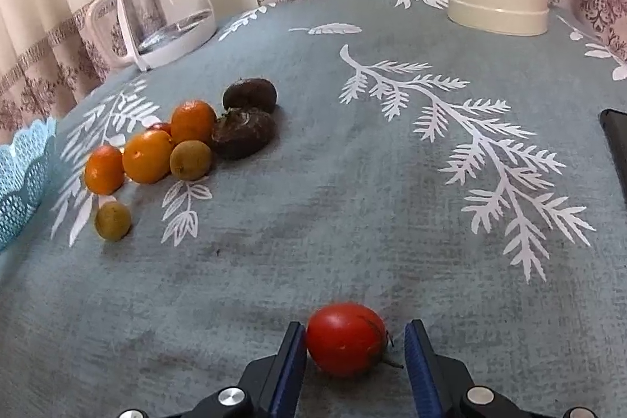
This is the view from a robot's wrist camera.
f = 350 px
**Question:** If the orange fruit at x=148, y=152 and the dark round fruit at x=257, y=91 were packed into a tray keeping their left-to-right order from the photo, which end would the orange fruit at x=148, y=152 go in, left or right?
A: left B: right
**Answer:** A

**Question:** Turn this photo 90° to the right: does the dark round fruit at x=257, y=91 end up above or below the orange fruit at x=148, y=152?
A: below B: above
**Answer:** A

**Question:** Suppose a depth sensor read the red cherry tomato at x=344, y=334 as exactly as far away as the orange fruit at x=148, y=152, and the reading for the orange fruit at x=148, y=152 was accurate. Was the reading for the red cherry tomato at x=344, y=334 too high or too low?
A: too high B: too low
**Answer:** A

